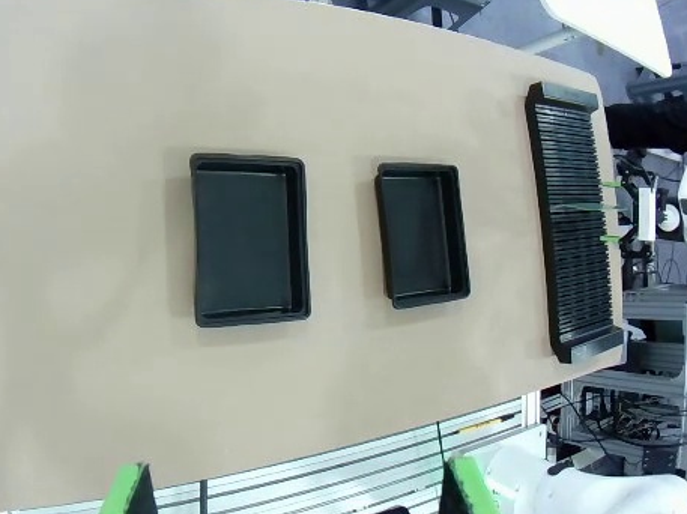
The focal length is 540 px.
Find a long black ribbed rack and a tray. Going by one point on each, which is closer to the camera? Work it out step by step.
Long black ribbed rack: at (584, 329), depth ≈ 88.2 cm
Tray: at (420, 200), depth ≈ 73.8 cm
Depths: 73.8 < 88.2
Closer to the camera: tray
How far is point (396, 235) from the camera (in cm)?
72.0
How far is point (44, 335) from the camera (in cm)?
53.1
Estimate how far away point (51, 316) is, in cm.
53.4
